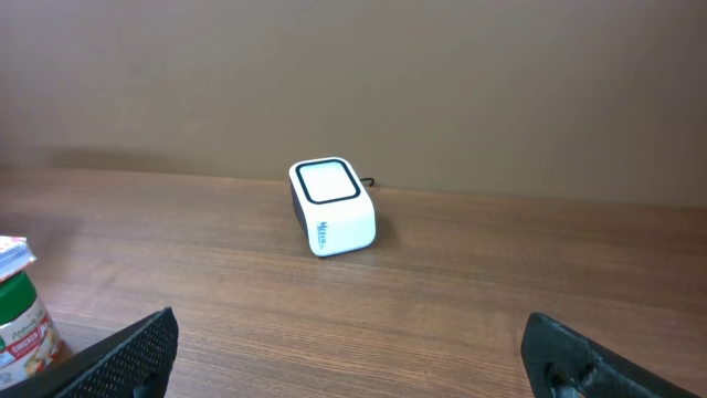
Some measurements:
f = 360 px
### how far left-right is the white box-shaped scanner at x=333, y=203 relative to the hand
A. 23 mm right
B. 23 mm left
B.

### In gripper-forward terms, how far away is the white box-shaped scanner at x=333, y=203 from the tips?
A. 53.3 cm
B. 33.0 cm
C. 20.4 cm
B.

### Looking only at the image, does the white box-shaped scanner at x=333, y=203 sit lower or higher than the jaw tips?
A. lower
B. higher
B.

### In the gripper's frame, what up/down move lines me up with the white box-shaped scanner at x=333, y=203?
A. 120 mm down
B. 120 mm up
A.

